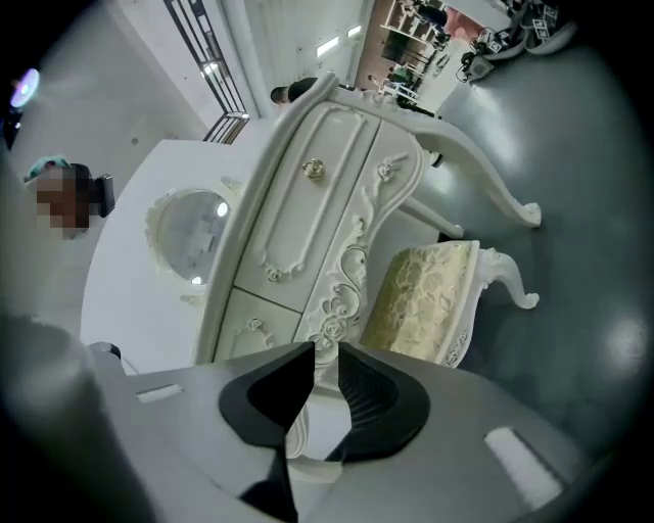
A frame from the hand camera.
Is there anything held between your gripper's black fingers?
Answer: No, your gripper's fingers are open and not holding anything.
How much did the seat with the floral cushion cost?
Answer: Can't tell from the photo.
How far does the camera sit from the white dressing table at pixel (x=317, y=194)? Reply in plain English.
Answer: 21.1 cm.
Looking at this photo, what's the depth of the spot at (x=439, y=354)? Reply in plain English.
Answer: Maybe 18.0 cm.
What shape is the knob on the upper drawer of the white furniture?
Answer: Round, like a flower.
